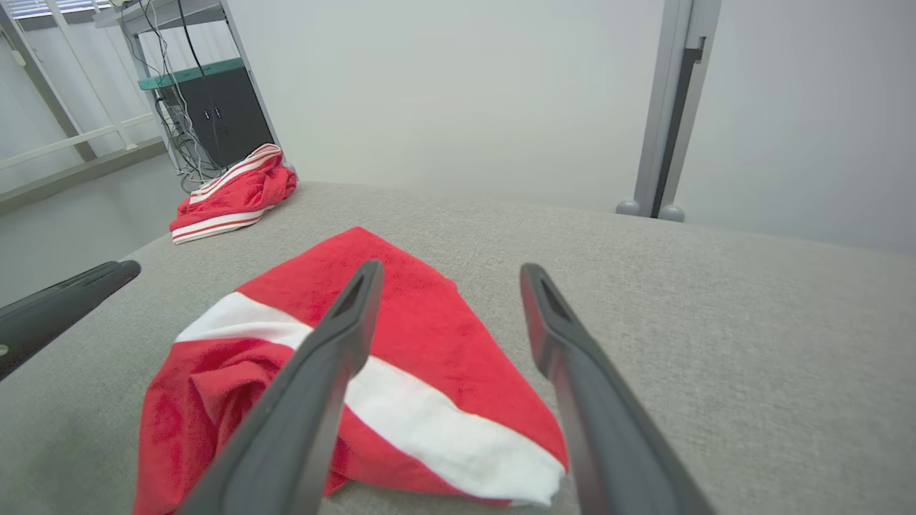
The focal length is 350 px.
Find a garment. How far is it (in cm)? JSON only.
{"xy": [230, 202], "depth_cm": 44.1}
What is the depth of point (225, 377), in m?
0.15
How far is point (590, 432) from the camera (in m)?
0.06
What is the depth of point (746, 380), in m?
0.19
